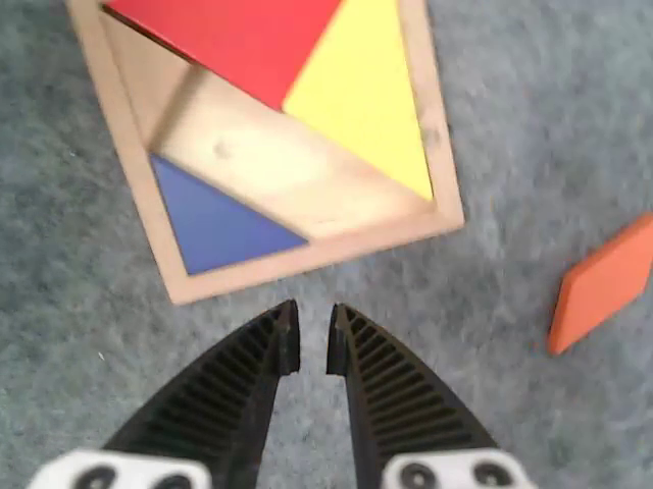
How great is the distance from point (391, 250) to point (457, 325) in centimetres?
4.6

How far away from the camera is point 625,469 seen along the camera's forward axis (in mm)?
227

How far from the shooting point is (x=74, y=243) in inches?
7.14

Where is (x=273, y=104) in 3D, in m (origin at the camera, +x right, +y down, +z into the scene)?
(-0.023, -0.051, 0.168)

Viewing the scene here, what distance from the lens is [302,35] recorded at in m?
0.165

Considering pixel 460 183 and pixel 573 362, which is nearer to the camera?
pixel 460 183

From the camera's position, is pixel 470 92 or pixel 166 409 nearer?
pixel 166 409

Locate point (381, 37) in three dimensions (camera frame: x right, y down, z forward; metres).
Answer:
(0.016, -0.076, 0.168)

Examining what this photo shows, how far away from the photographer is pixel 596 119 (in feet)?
0.634

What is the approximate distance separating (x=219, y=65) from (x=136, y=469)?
0.135 meters

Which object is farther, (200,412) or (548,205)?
(548,205)

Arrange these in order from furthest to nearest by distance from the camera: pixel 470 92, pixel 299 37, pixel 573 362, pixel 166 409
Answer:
pixel 573 362
pixel 470 92
pixel 299 37
pixel 166 409

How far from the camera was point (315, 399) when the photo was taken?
0.204 metres

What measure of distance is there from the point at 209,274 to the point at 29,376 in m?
0.088

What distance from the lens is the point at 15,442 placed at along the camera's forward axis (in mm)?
194

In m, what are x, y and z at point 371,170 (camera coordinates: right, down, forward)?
(0.014, -0.030, 0.185)

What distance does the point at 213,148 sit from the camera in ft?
0.584

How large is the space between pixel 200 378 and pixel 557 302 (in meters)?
0.167

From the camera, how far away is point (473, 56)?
0.600 ft

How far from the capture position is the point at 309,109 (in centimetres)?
17.1

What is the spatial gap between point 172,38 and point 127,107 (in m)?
0.029

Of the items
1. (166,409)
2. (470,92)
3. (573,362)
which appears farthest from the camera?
(573,362)
